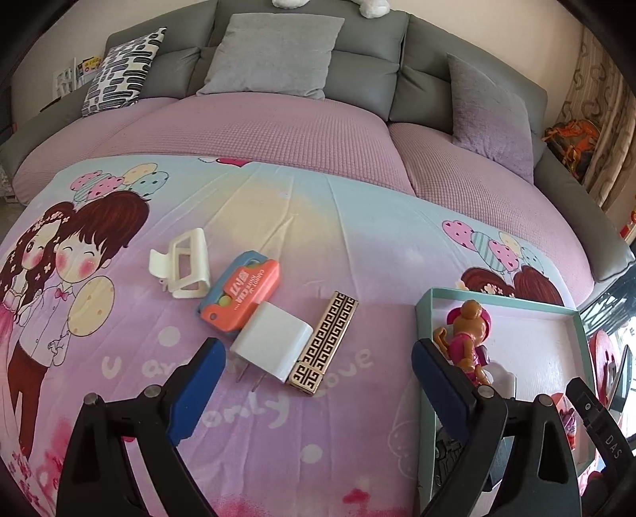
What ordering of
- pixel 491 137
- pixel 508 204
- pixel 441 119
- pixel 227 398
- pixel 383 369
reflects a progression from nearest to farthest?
pixel 227 398
pixel 383 369
pixel 508 204
pixel 491 137
pixel 441 119

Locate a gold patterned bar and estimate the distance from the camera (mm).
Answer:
(324,342), 164 mm

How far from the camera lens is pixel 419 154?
0.497m

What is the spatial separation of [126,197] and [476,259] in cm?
44.9

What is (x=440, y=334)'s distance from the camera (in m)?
0.161

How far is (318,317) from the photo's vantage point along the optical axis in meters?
0.189

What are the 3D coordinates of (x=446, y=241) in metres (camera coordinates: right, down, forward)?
(0.159, -0.040, 0.269)

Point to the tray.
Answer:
(543, 351)

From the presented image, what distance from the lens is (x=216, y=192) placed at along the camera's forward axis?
25.5 centimetres

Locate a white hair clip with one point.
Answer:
(181,264)

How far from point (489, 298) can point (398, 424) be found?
141mm

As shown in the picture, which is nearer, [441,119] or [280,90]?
[280,90]

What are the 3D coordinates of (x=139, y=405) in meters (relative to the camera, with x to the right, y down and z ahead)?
(-0.059, 0.044, 0.057)

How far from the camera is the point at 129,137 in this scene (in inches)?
14.26

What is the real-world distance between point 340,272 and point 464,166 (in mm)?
487

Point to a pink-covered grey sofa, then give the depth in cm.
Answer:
(278, 131), 39.4 cm

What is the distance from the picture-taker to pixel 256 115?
0.434 m

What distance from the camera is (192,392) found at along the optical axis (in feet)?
0.243

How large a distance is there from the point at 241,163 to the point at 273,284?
21.8cm

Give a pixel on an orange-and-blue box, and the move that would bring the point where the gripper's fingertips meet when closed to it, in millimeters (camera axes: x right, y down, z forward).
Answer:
[240,294], offset (-55, -20, 39)

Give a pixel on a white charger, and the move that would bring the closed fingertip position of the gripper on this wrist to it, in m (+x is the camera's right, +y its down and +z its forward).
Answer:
[272, 342], offset (-0.028, 0.008, 0.018)

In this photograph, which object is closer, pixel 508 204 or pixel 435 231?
pixel 435 231

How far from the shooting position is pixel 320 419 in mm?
143
